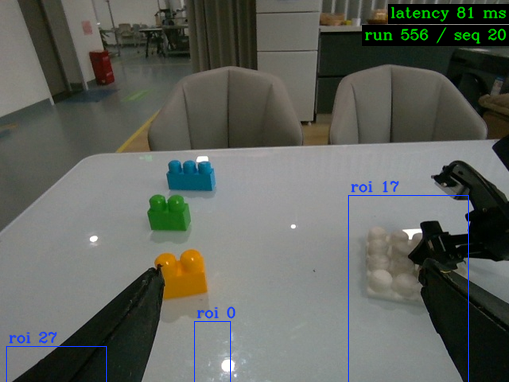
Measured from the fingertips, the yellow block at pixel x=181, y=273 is 329 mm away.
